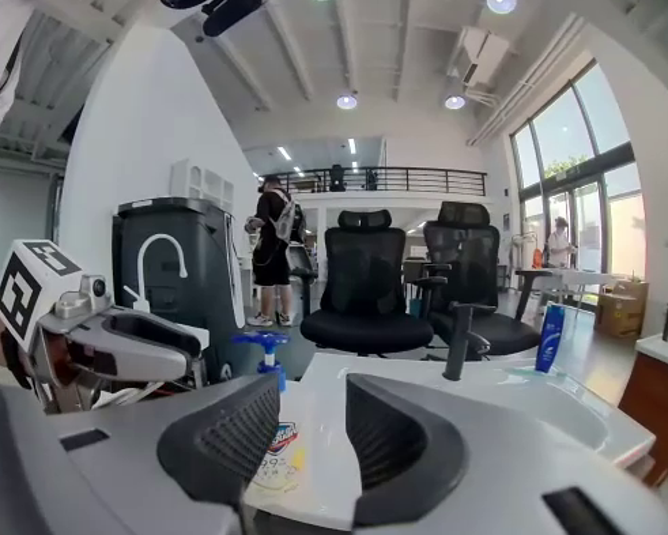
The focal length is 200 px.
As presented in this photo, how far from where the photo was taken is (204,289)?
0.898 metres

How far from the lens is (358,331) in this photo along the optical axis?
2.454ft

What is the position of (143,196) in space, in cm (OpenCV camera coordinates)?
(-187.8, -72.9, 149.4)

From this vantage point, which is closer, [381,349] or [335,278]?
[381,349]

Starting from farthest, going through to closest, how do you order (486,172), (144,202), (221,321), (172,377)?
(486,172)
(221,321)
(144,202)
(172,377)

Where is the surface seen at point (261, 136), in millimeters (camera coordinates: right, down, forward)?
(-2146, -4057, 5467)

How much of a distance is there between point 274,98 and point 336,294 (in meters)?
6.667

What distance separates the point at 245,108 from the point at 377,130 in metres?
4.053

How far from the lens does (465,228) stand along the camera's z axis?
1217 millimetres

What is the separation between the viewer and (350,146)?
19.260ft

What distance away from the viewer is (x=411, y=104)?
4.998 metres

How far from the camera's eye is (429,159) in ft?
17.255

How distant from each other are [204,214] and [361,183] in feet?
18.929

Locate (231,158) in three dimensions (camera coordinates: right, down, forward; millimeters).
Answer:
(-1667, -1839, 2941)

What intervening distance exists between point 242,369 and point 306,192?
5.418 m

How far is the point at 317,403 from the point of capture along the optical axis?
346mm

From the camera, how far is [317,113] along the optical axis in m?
5.276

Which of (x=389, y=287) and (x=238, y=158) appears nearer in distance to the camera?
(x=389, y=287)

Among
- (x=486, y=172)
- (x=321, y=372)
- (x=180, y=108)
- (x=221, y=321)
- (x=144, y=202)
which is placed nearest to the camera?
(x=321, y=372)

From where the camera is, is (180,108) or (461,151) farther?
(461,151)

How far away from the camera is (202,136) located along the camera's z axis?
2.215 meters

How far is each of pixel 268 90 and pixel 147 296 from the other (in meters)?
6.606

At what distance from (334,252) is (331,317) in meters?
0.492
